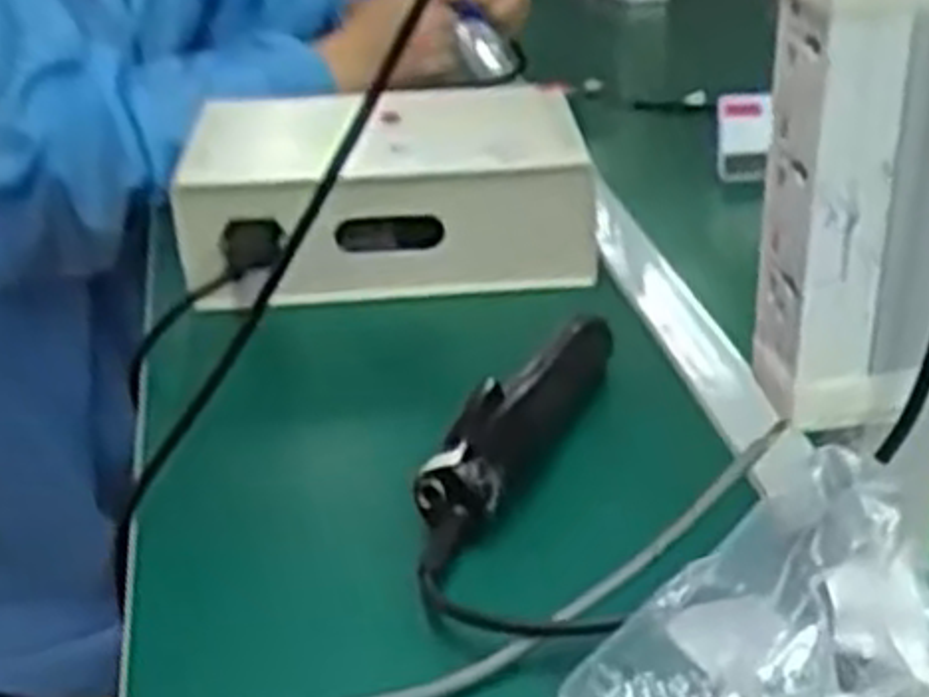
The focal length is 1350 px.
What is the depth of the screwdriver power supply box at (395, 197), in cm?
93.5
